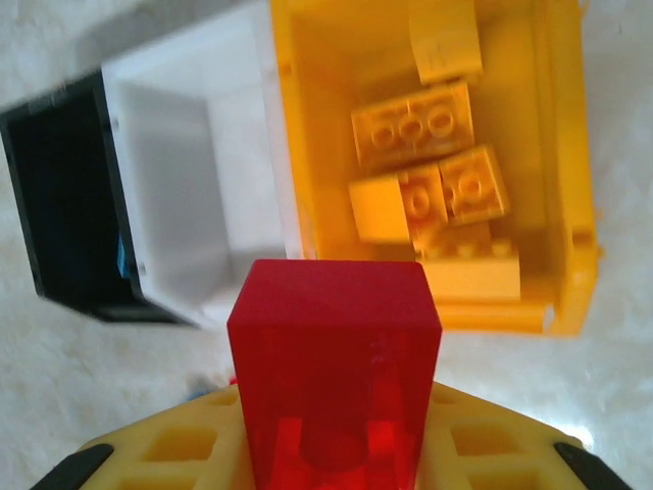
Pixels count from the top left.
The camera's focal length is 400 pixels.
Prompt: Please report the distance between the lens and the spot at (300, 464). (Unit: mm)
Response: 74 millimeters

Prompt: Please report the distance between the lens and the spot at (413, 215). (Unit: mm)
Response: 204 millimeters

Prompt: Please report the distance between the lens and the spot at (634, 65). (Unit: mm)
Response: 192 millimeters

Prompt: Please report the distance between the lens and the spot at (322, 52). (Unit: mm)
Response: 207 millimeters

